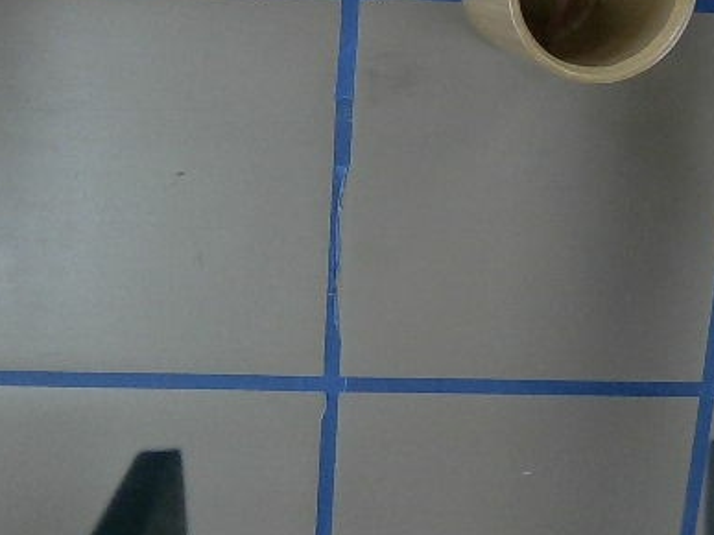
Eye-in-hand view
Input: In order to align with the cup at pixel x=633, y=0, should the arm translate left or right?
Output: right
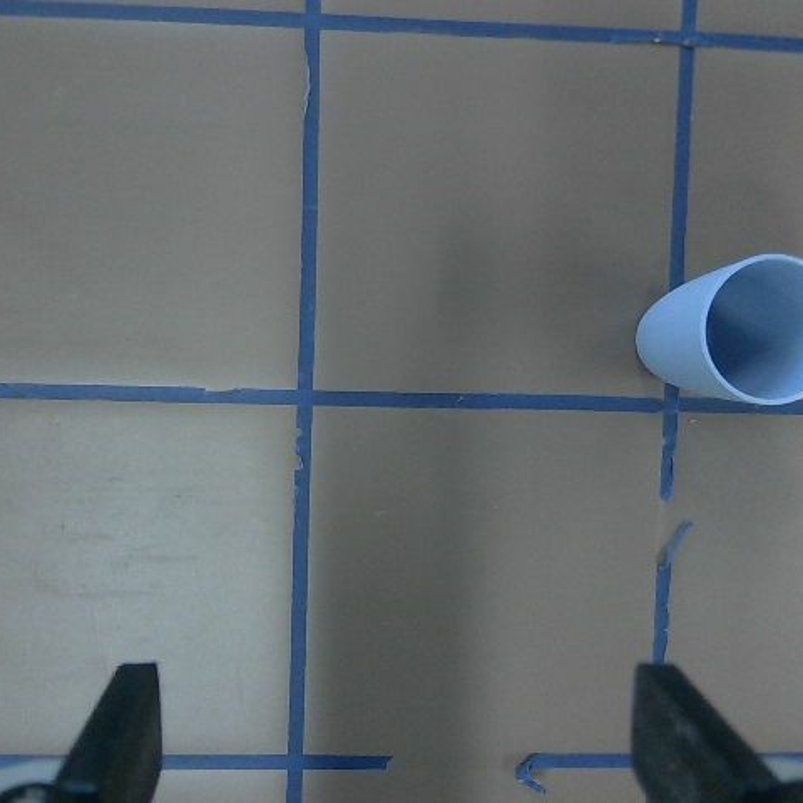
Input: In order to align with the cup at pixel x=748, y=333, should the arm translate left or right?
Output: right
